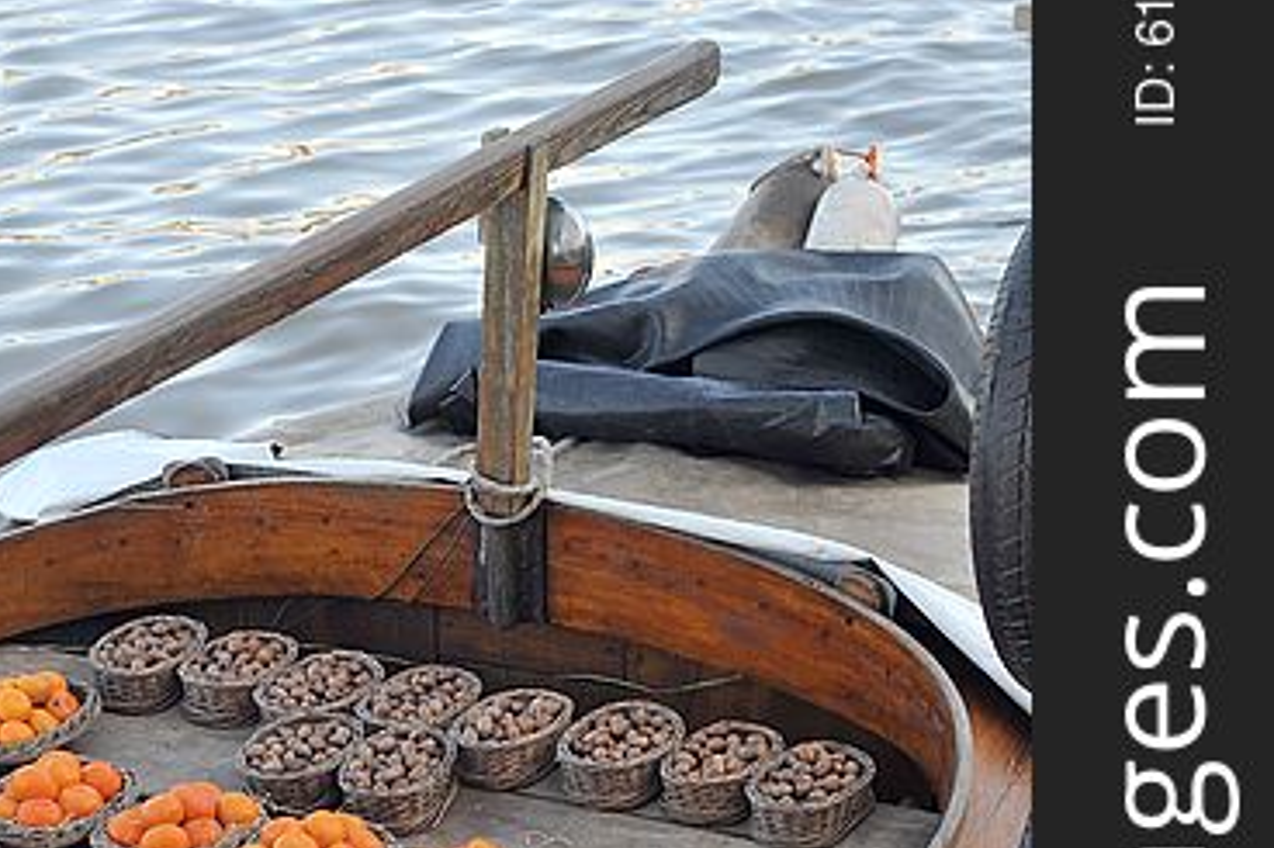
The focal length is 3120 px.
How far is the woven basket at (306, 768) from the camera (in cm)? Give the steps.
Opposite edges: (243, 745), (352, 745)
Physical span ~ 18.8 cm
Span in the image = 352 - 243 = 109 px
Distance = focal length * physical span / span in the image = 3120 * 18.8 / 109 = 538.1 cm
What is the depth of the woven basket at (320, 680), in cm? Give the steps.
Opposite edges: (255, 691), (385, 675)
Physical span ~ 23.8 cm
Span in the image = sqrt((385 - 255)**2 + (691 - 675)**2) = 131 px
Distance = focal length * physical span / span in the image = 3120 * 23.8 / 131 = 566.8 cm
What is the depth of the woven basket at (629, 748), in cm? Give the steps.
Opposite edges: (559, 742), (679, 742)
Physical span ~ 20.4 cm
Span in the image = 679 - 559 = 120 px
Distance = focal length * physical span / span in the image = 3120 * 20.4 / 120 = 530.4 cm
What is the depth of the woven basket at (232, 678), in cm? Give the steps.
Opposite edges: (183, 666), (289, 666)
Physical span ~ 19.4 cm
Span in the image = 289 - 183 = 106 px
Distance = focal length * physical span / span in the image = 3120 * 19.4 / 106 = 571.0 cm
